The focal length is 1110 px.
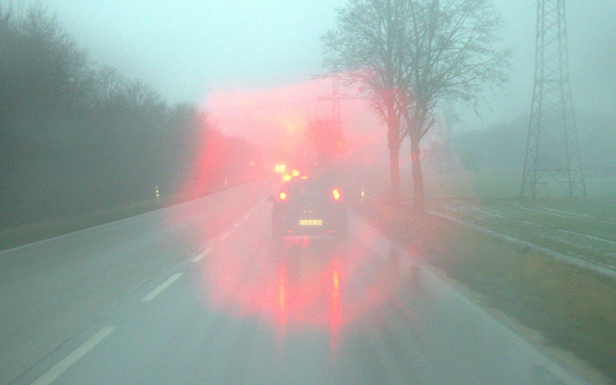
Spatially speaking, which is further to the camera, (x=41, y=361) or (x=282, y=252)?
(x=282, y=252)

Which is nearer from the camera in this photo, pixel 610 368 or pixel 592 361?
pixel 610 368

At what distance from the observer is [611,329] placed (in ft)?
36.9

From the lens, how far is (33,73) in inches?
1777

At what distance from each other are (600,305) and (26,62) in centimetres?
3615

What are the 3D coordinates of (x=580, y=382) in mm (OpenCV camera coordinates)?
(2116, 1465, 8646)

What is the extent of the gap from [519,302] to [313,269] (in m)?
9.66

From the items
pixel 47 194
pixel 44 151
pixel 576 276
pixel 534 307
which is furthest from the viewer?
pixel 44 151

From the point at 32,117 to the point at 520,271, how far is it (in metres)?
31.9

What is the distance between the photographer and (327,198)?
23.0 meters

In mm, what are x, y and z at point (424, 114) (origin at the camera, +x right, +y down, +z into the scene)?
(4613, -3064, 43945)

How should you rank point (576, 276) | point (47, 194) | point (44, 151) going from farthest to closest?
point (44, 151) → point (47, 194) → point (576, 276)

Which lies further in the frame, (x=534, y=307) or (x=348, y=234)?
(x=348, y=234)

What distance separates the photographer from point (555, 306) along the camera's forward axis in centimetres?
1257

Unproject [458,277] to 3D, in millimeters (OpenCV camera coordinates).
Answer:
(2292, 1289, 16946)

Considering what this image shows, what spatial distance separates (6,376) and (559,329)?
18.3ft

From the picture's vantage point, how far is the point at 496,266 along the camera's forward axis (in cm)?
1719

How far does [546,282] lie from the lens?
15.2 m

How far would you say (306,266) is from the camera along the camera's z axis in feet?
75.2

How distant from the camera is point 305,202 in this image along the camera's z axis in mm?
23003

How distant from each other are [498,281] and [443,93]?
95.2 feet

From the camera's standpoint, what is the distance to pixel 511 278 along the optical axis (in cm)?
1640

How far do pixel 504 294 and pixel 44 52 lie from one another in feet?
113
